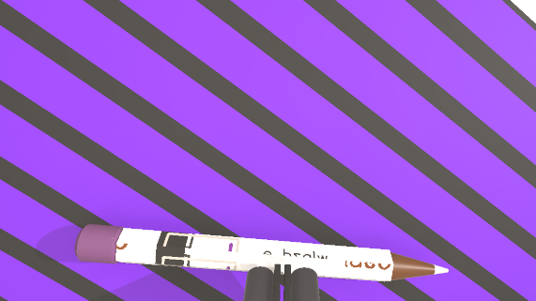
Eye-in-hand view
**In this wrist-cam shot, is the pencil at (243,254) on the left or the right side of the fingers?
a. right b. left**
b

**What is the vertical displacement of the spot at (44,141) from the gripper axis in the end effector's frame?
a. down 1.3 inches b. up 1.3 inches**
b

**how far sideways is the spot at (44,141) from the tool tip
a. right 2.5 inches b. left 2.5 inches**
b

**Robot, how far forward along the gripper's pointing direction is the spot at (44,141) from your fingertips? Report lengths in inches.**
0.8 inches.

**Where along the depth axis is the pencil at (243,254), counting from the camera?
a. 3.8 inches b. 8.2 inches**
a

